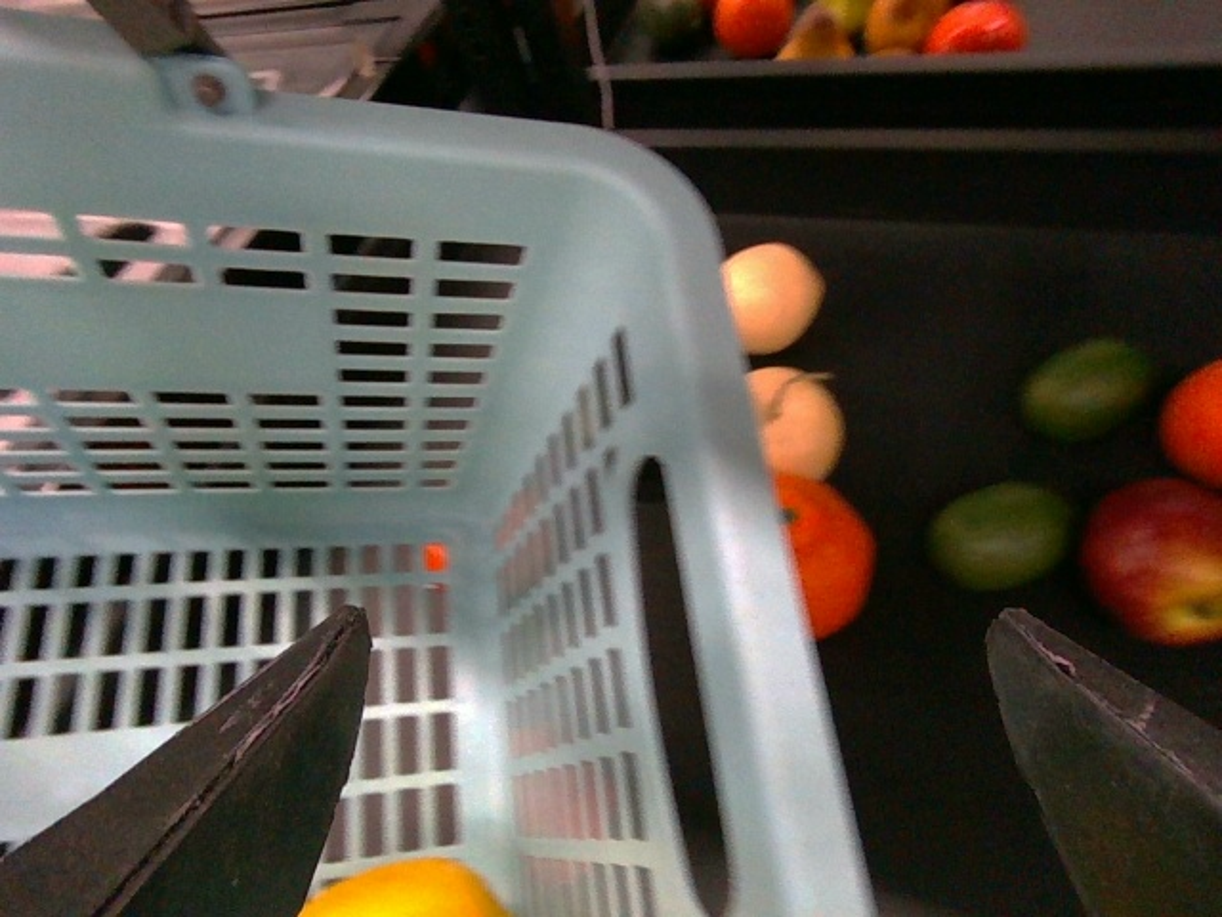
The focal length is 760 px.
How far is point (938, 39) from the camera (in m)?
0.691
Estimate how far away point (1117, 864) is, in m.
0.077
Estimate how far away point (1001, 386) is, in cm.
51.4
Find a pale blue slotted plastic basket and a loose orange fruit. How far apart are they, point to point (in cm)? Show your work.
Pale blue slotted plastic basket: at (736, 497), depth ≈ 16.9 cm
Loose orange fruit: at (821, 554), depth ≈ 39.5 cm
Gap in the image plane ≈ 9.0 cm
Depth gap = 39.5 - 16.9 = 22.6 cm
Total distance = sqrt(gap in the image plane^2 + depth gap^2) = sqrt(9.0^2 + 22.6^2) = 24.3 cm
